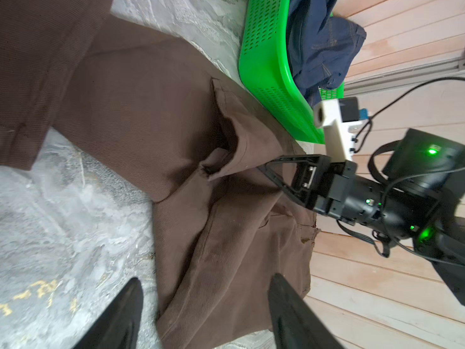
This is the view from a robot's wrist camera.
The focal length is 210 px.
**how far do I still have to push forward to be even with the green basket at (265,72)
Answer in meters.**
Approximately 0.289m.

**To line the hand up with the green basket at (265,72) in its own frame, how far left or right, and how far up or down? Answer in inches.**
3.8in right, 2.4in up.

